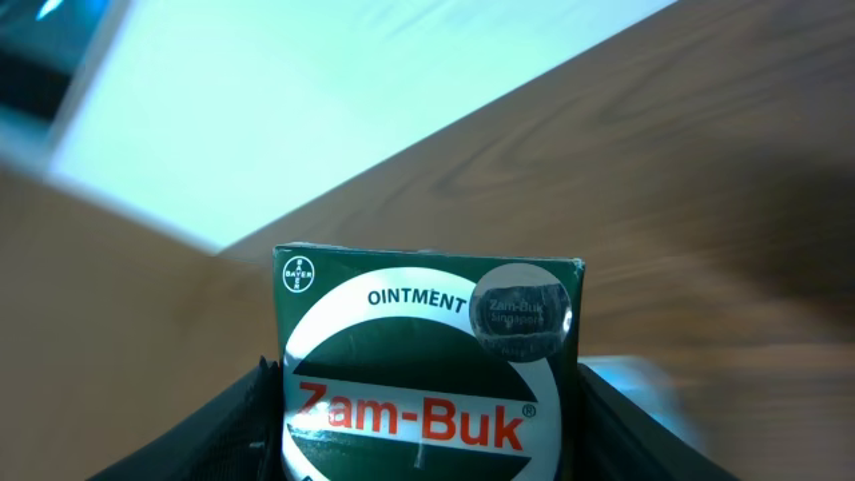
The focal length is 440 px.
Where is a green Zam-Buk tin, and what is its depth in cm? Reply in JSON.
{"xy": [429, 336], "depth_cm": 8.0}
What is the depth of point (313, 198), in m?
0.767
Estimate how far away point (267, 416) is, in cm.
8.4
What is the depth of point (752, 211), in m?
0.279
